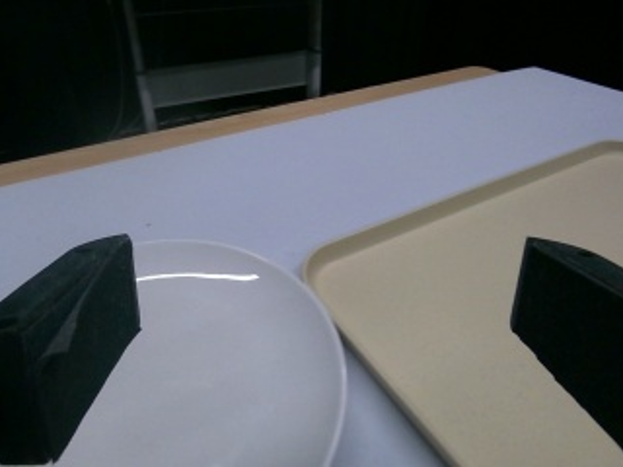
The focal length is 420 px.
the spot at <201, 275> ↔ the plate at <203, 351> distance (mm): 58
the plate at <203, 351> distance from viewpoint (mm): 227
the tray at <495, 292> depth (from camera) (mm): 273
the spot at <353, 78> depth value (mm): 1818
